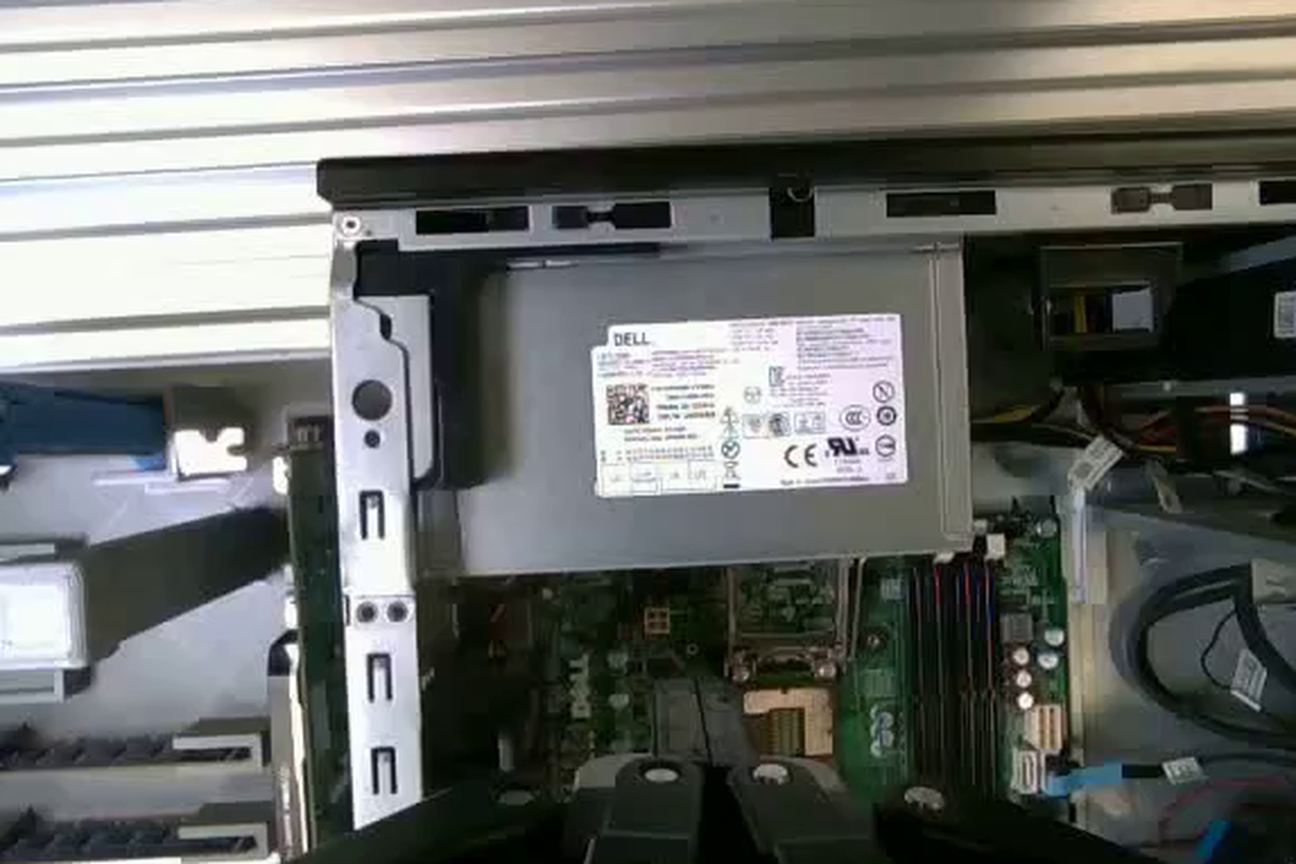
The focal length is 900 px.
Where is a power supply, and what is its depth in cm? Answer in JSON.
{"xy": [704, 424], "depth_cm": 22.3}
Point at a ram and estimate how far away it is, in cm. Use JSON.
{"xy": [980, 672], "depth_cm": 36.3}
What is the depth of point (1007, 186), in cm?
21.3
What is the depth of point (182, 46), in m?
0.374
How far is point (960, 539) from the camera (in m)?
0.224
